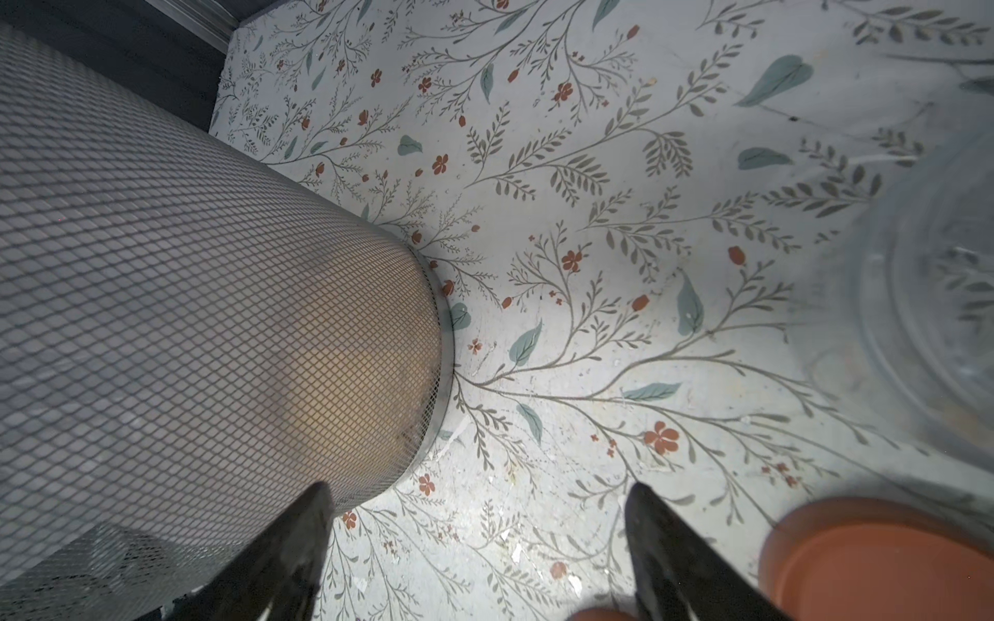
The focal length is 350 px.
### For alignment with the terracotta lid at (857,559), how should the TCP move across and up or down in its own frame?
Right 14.0 centimeters / down 4.9 centimeters.

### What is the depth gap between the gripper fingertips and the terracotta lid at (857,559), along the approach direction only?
1.5 centimeters.

